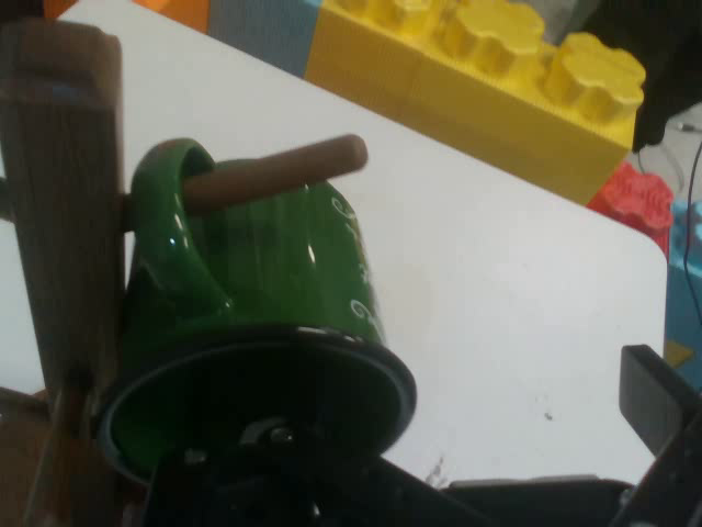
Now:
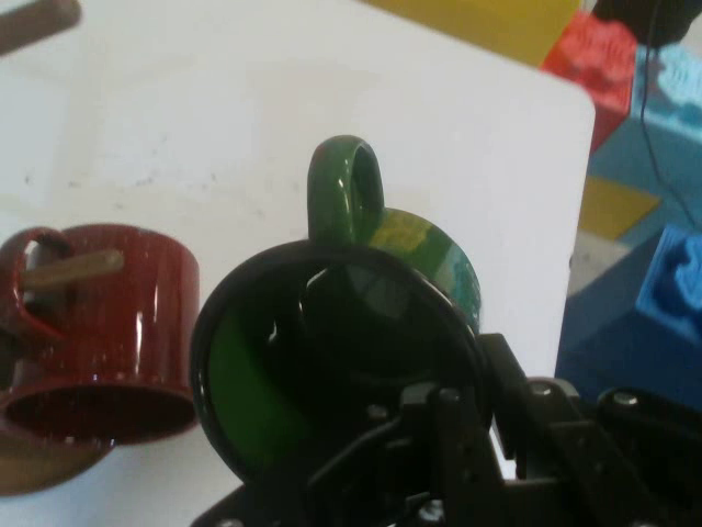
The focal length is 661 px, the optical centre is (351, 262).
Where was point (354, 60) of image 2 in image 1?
[434, 194]
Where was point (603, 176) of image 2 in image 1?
hidden
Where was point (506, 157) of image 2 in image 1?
[586, 299]
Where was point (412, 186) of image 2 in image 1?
[497, 321]
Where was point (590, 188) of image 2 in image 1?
hidden
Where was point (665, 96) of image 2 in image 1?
[700, 246]
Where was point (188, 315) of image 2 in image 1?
hidden
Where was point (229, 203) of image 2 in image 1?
hidden
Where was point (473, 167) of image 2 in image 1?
[555, 307]
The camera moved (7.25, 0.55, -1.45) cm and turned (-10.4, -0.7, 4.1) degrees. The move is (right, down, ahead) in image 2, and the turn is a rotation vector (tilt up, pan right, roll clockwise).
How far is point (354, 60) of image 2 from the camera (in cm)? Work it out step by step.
Same point in image 1: (434, 194)
Lens distortion: small
Corrected for the turn = (434, 194) rotated by (10.4, 0.7, -4.1) degrees = (436, 63)
Shift in x = 436 - 354 = 82 px
Pixels from centre = 436 - 351 = 85 px
Depth = (focal length * move right - pixels from centre * move ahead) / shift = (661 * 7.25 - 85 * (-1.45)) / 82 = (4792.25 - (-123.25)) / 82 = 4915.5 / 82 = 59.9 cm
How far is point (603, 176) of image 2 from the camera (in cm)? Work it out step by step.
Same point in image 1: hidden, so can't triangulate
Estimated depth ~ 113.8 cm
